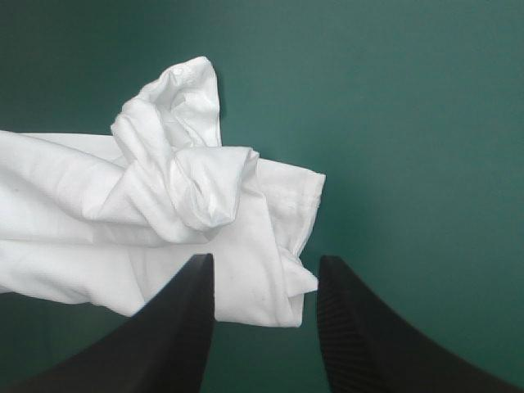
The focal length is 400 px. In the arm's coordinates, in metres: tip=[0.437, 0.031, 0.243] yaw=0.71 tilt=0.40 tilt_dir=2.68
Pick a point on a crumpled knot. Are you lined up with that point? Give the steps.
Crumpled knot: at (184, 164)
Going straight down, the gripper lands at: (298, 227)
Offset right in the picture ≈ -0.066 m
Offset up in the picture ≈ 0.040 m
Picture right, in the arm's axes = (cos(yaw), sin(yaw)) = (cos(0.71), sin(0.71)) = (0.758, 0.652)
Picture up, in the arm's axes = (-sin(yaw), cos(yaw)) = (-0.652, 0.758)
Move = offset right * picture right + offset up * picture up = -0.066 * (0.758, 0.652) + 0.040 * (-0.652, 0.758) = (-0.076, -0.013) m
New position = tip + move = (0.437, 0.031) + (-0.076, -0.013) = (0.361, 0.018) m
Length of the move = sqrt((-0.076)^2 + (-0.013)^2) = 0.077 m
Lined up (within 0.02 m)? 0.077 >= 0.02, so no
